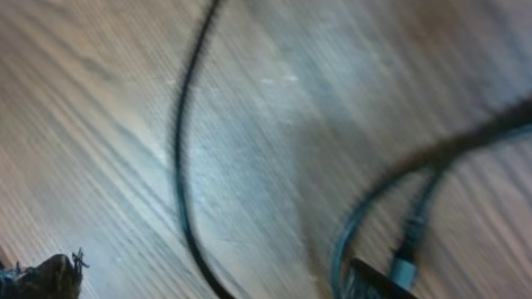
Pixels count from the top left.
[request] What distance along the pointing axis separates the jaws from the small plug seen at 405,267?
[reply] 5.0 centimetres.
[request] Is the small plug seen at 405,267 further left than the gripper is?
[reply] No.
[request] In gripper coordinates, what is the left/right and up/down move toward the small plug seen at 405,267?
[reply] Right: 8.3 centimetres, down: 4.5 centimetres.
